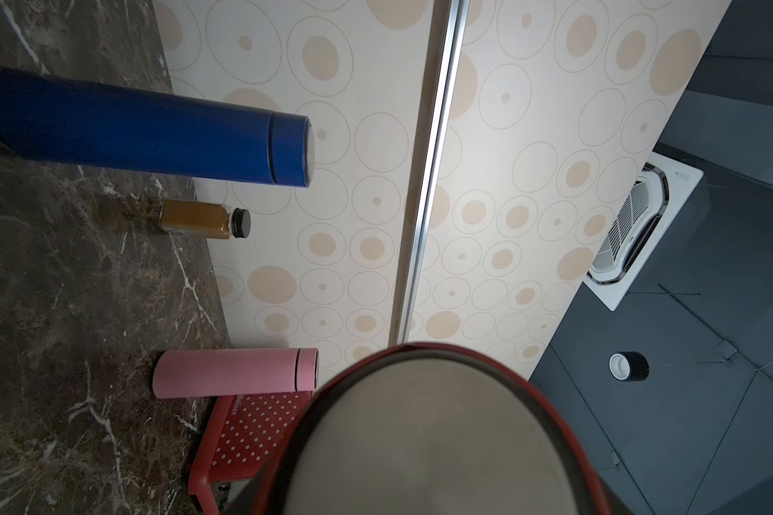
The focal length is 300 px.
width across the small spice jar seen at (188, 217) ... 5 centimeters
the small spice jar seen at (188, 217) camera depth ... 43 centimeters
